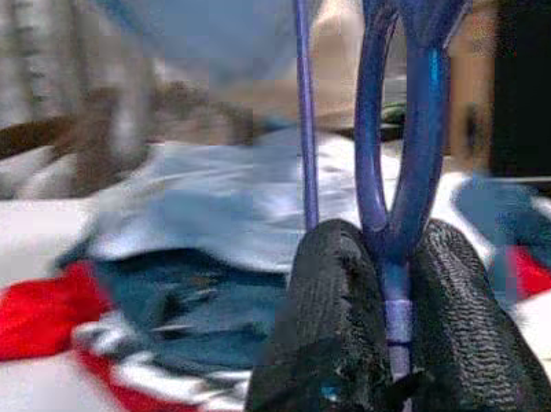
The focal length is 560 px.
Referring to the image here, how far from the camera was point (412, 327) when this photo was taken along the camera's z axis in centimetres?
7.3

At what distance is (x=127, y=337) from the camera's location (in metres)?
0.38

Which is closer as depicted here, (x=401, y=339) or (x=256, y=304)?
(x=401, y=339)

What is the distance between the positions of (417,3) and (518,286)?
1.097 ft

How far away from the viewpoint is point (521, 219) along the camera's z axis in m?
0.43

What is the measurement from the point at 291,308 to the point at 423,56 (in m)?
0.04

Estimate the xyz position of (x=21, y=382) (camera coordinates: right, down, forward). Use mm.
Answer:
(-173, 122, 404)

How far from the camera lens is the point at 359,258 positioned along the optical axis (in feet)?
0.25

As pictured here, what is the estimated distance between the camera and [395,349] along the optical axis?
72 mm

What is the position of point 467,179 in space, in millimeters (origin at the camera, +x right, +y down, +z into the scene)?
(152, -20, 422)

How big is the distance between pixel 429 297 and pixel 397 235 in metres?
0.01

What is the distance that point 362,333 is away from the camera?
0.206 feet

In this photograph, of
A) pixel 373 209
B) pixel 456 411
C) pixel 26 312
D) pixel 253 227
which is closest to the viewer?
pixel 456 411

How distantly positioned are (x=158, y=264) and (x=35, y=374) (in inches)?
4.51

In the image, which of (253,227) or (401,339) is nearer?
(401,339)

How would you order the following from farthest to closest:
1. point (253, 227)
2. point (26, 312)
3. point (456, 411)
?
point (26, 312) → point (253, 227) → point (456, 411)

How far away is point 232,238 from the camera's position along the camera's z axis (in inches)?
15.34

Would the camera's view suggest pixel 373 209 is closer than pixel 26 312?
Yes

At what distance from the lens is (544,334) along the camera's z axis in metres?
0.32

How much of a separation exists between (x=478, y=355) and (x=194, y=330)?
1.086 feet

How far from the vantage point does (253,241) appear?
0.38m

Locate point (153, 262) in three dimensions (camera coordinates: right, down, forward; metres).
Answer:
(-0.088, 0.042, 0.420)
